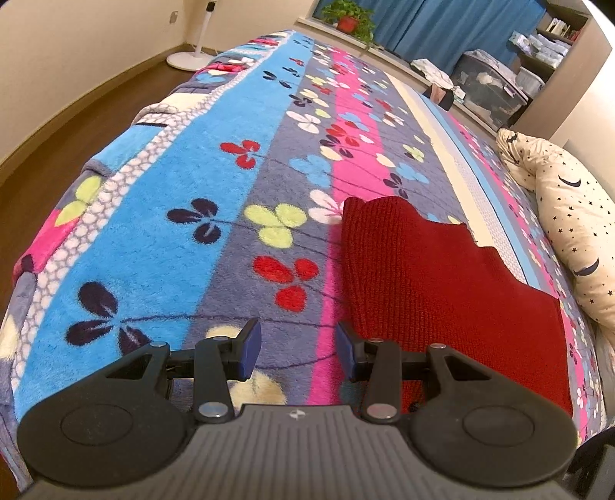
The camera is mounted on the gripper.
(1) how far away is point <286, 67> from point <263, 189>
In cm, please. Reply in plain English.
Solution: Roughly 54.2cm in a straight line.
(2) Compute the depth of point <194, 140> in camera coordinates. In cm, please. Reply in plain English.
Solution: 31.5cm.
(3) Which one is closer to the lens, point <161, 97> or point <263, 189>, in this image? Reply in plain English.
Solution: Point <263, 189> is the nearer one.
